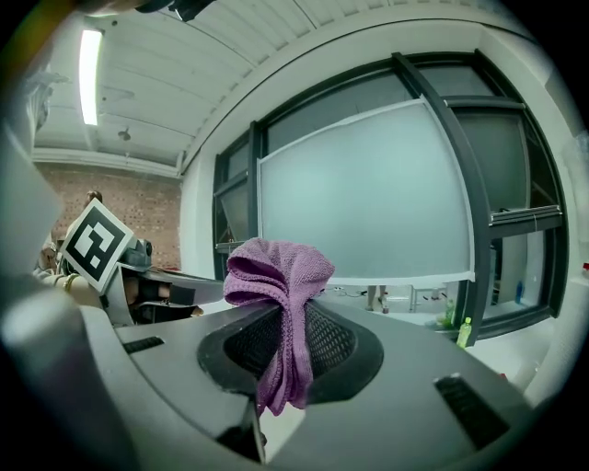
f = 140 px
Could you estimate how far the bunched purple knitted cloth near (281, 276) is from the camera in mm?
Approx. 99 millimeters.
Estimate the camera's range to point (179, 166). Give it in mm.
Approx. 1894 millimeters.
Estimate how far from the lens point (294, 120) is. Give it in mm.
Approx. 1249 millimeters.
